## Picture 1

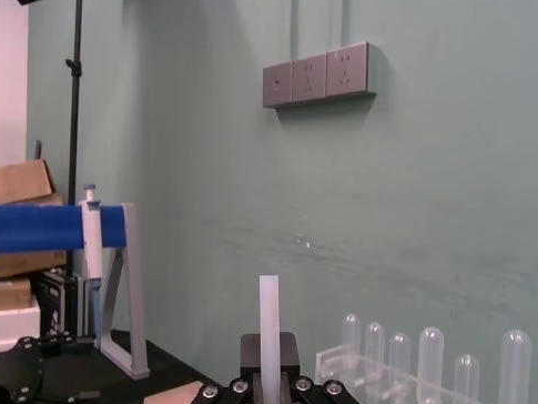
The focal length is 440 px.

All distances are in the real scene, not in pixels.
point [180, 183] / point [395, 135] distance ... 0.68 m.
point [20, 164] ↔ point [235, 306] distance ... 1.18 m.
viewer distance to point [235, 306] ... 1.08 m.
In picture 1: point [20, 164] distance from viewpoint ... 1.69 m.
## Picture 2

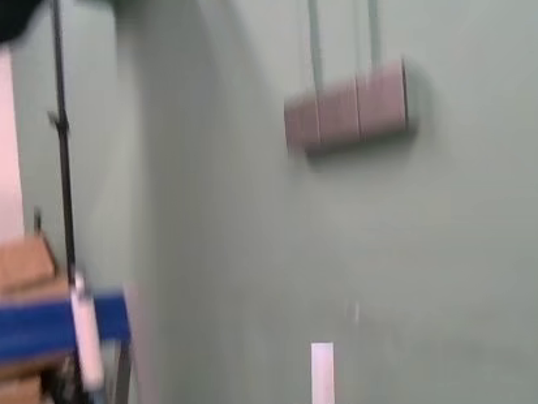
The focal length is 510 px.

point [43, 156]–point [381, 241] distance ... 1.87 m.
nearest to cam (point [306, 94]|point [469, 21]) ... Point [469, 21].
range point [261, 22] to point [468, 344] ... 0.72 m.
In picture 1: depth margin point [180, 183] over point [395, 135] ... 0.49 m.
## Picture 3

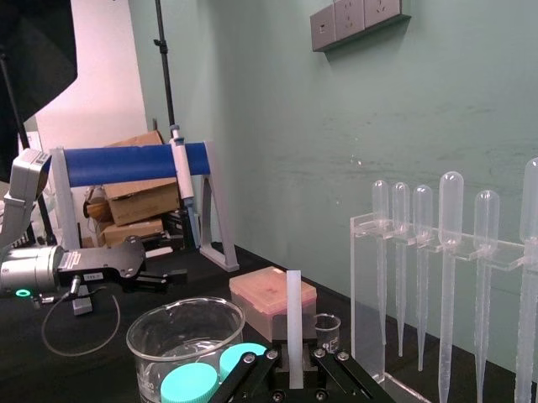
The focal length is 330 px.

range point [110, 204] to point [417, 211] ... 1.84 m.
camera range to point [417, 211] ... 0.25 m.
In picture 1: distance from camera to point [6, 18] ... 2.30 m.
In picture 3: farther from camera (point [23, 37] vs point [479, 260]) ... Point [23, 37].
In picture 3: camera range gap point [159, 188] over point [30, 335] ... 1.36 m.
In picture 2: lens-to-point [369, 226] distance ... 0.83 m.
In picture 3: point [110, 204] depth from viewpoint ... 1.80 m.
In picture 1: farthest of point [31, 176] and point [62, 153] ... Point [62, 153].
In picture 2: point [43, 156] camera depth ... 2.27 m.
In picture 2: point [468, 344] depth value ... 0.69 m.
